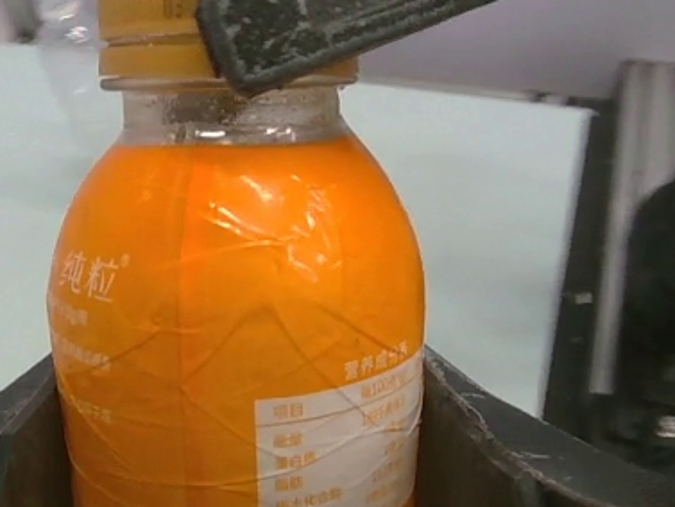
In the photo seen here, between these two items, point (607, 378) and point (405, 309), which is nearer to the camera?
point (405, 309)

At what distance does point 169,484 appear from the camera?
9.6 cm

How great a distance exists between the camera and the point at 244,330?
9.1cm

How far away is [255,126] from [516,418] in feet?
0.183

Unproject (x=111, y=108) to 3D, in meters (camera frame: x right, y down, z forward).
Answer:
(-0.195, -0.125, 0.589)

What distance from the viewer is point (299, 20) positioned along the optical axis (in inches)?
3.45

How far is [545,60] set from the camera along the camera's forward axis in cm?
74.8

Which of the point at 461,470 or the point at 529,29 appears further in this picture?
the point at 529,29

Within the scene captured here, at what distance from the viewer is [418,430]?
0.401ft

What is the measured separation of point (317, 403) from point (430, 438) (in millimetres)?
32

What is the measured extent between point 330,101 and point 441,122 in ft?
2.001

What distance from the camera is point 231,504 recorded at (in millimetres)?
96

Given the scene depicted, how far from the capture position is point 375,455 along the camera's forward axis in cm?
10.4

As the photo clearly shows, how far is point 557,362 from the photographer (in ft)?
1.733

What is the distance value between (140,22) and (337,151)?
0.033 meters

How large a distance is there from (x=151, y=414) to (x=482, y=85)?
748mm

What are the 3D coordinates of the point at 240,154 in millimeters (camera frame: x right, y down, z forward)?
(-14, -14, 96)

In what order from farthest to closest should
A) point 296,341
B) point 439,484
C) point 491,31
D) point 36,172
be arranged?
point 491,31 → point 36,172 → point 439,484 → point 296,341

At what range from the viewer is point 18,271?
61.2 centimetres

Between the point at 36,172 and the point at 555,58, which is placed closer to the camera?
the point at 36,172

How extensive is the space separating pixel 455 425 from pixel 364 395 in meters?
0.016

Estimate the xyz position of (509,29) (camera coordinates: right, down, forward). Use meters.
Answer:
(0.171, -0.225, 0.734)

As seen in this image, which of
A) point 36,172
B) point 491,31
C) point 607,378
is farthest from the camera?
point 491,31
